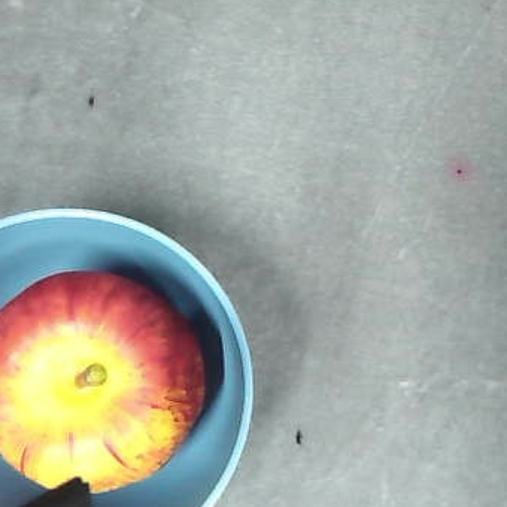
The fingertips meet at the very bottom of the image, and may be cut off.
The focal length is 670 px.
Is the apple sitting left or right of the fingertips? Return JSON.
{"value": "left"}

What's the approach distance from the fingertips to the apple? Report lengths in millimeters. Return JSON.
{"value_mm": 86}

